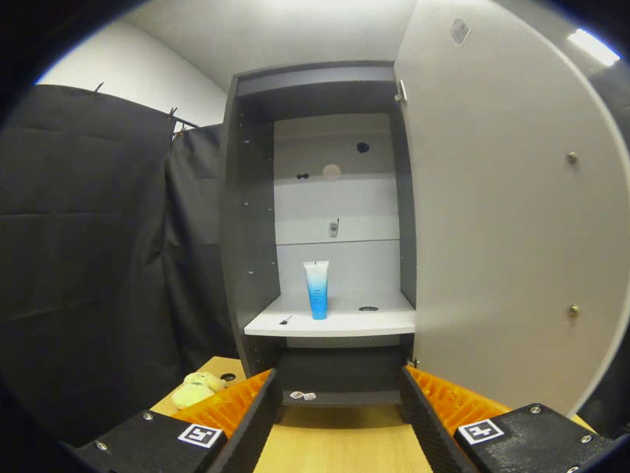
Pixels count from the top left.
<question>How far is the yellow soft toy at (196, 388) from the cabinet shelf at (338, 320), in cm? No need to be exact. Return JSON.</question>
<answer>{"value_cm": 43}</answer>
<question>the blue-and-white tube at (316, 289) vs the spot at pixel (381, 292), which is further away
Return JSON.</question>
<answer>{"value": "spot at pixel (381, 292)"}</answer>
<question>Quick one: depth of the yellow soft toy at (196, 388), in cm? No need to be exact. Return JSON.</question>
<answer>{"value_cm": 48}</answer>
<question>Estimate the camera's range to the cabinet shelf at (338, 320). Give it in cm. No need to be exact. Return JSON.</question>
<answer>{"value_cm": 47}</answer>
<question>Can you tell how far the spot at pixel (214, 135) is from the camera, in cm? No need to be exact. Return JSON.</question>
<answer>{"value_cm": 129}</answer>
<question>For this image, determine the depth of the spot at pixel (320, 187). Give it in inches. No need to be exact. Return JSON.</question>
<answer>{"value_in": 28}</answer>
